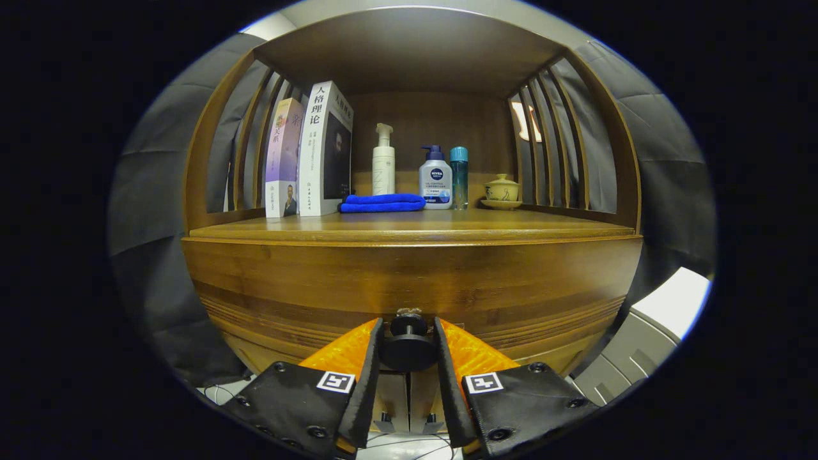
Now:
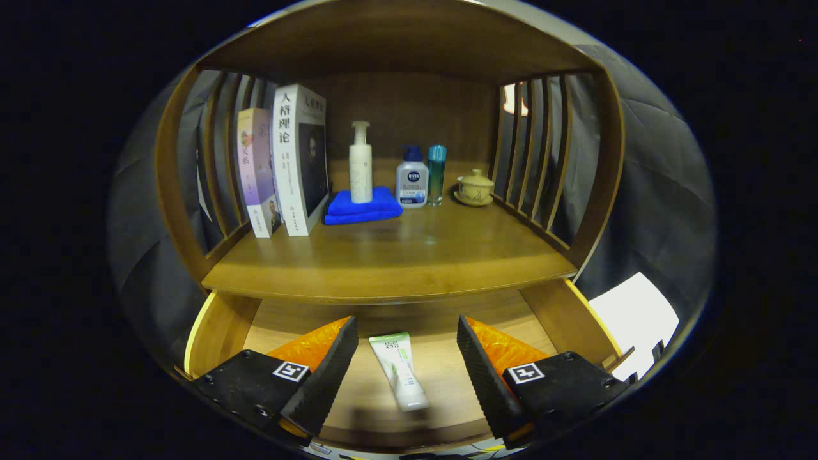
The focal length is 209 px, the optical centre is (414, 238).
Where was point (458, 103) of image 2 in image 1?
[474, 118]
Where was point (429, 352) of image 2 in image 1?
hidden
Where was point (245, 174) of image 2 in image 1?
[272, 151]
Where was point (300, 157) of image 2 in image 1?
[326, 140]
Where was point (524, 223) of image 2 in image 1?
[559, 213]
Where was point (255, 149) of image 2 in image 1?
[286, 131]
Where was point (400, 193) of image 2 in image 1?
[423, 191]
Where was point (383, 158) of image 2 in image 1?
[407, 170]
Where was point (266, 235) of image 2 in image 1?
[277, 215]
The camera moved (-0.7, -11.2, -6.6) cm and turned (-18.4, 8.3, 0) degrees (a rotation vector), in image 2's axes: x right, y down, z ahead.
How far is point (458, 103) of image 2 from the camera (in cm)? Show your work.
Same point in image 1: (474, 118)
Lens distortion: too large to triangulate
Estimated depth ≈ 38.9 cm
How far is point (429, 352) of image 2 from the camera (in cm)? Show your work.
Same point in image 1: hidden, so can't triangulate
Estimated depth ≈ 24.1 cm
